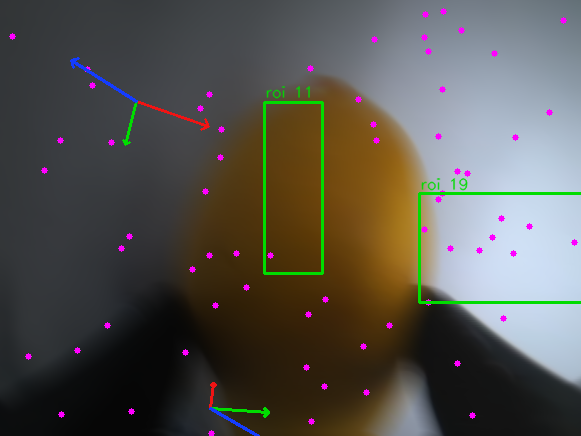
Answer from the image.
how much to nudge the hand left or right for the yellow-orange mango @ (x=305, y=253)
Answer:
Right by 1 millimeter.
